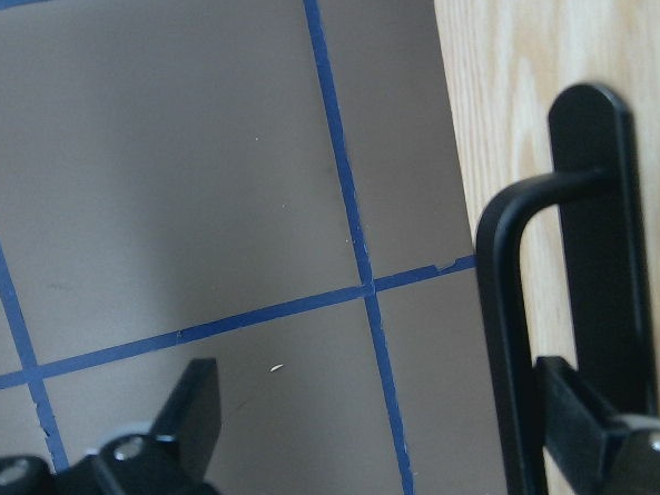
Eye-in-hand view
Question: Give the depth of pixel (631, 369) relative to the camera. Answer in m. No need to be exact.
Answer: 0.16 m

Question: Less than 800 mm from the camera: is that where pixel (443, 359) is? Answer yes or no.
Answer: Yes

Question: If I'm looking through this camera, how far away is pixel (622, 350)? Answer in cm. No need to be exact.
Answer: 17 cm

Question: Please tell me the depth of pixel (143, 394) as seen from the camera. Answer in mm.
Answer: 371 mm

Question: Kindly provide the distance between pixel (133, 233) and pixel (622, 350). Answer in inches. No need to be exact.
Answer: 12 in

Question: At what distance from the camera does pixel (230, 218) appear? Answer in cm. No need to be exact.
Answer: 37 cm

